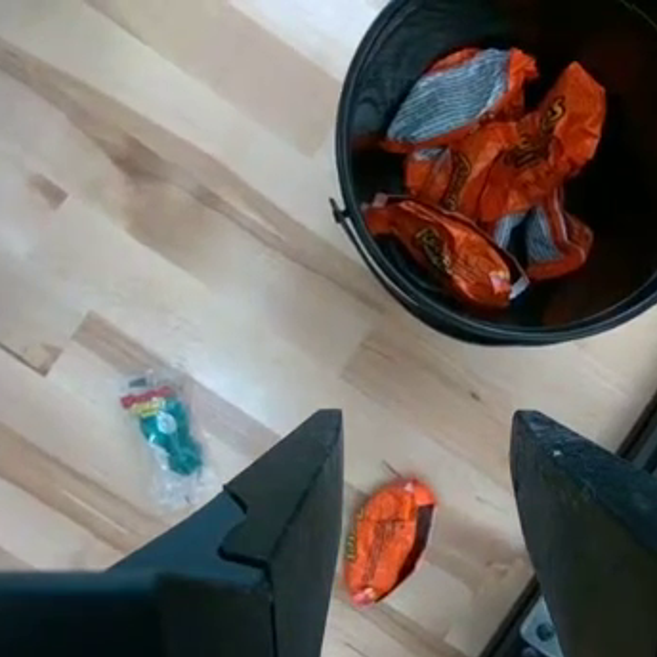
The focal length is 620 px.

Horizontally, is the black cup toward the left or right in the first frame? Right
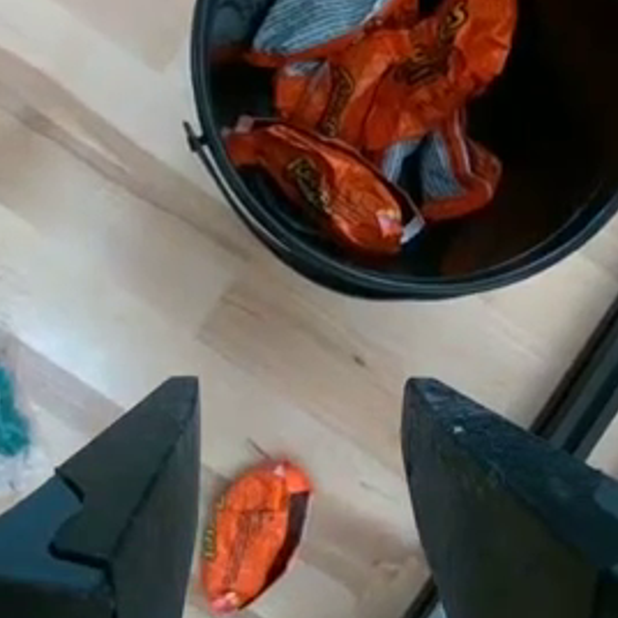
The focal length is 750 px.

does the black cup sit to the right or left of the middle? Right
